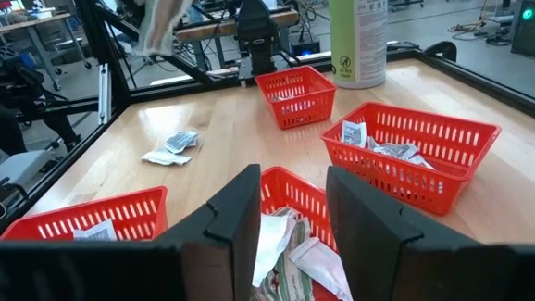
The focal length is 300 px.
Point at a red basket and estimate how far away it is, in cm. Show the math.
Position in the image: (454, 140)
Endpoints: (345, 116), (473, 173)
Apparent span = √((473 − 345)² + (173 − 116)²) = 140 px
True span ≈ 15.1 cm
Distance from the camera = focal length × true span / apparent span = 300 × 15.1 / 140 = 32.4 cm
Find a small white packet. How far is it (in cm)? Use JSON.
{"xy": [102, 232], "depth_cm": 28.7}
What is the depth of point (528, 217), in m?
0.272
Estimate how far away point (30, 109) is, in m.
0.707
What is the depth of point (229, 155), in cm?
45.7
